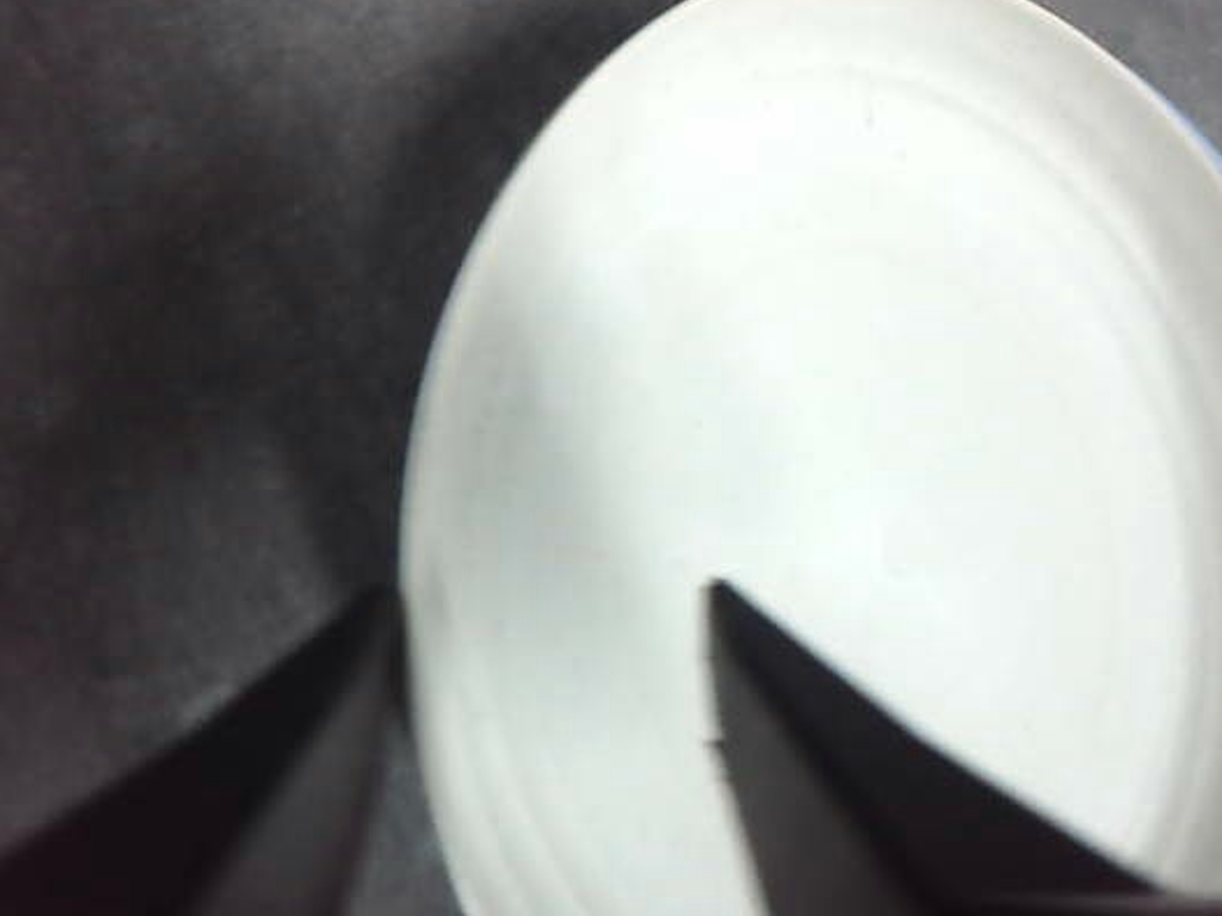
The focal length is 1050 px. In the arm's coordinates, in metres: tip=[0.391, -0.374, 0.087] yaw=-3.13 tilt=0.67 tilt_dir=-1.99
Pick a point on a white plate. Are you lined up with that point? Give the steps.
White plate: at (863, 311)
Going straight down, the gripper lands at: (488, 616)
Gap right in the picture ≈ 0.075 m
Gap up in the picture ≈ 0.055 m
Picture right, in the arm's axes = (cos(yaw), sin(yaw)) = (cos(-3.13), sin(-3.13)) = (-1.000, -0.012)
Picture up, in the arm's axes = (-sin(yaw), cos(yaw)) = (0.012, -1.000)
Move = gap right × picture right + gap up × picture up = 0.075 × (-1.000, -0.012) + 0.055 × (0.012, -1.000) = (-0.074, -0.056) m
Target = tip + move = (0.391, -0.374) + (-0.074, -0.056) = (0.317, -0.430) m
Distance to move = √((-0.074)² + (-0.056)²) = 0.093 m
Lined up (within 0.02 m)? 0.093 ≥ 0.02, so no
